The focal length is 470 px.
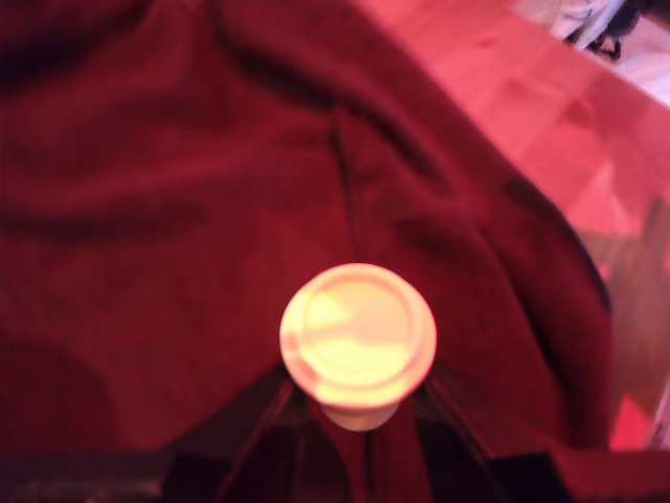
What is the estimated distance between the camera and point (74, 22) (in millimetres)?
246

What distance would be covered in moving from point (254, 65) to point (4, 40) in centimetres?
12.1

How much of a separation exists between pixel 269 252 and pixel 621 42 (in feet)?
6.384

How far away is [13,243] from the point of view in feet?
0.647

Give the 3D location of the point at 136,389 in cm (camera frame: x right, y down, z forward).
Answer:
(-7.6, 5.0, 17.9)

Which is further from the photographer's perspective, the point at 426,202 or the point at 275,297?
the point at 426,202

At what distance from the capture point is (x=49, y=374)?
0.176m

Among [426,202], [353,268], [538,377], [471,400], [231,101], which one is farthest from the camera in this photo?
[231,101]

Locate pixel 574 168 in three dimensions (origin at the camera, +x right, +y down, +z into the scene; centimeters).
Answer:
(15.3, -5.7, 30.9)

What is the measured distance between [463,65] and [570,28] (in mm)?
875

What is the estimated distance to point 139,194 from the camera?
0.694 ft

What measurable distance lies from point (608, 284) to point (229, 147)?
21.6cm

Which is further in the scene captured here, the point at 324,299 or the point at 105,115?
the point at 105,115

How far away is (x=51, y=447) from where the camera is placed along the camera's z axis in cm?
16.4

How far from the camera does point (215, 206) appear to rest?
21.9cm

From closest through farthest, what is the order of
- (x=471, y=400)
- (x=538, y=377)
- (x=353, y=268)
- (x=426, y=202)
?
(x=471, y=400)
(x=353, y=268)
(x=538, y=377)
(x=426, y=202)

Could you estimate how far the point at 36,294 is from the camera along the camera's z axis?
0.620ft

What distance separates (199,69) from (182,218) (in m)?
0.097

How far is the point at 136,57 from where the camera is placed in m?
0.256

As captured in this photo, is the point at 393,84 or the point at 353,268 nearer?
the point at 353,268

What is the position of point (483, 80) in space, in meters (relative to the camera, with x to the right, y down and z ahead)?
(0.104, -0.126, 0.341)

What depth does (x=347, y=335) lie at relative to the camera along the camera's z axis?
0.106m
